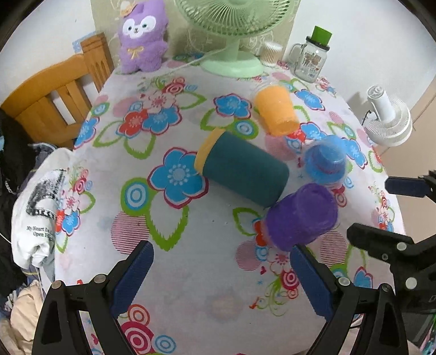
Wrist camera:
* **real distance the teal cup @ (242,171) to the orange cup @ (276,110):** 14 centimeters
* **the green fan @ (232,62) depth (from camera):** 39 centimeters
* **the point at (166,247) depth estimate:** 20 centimeters
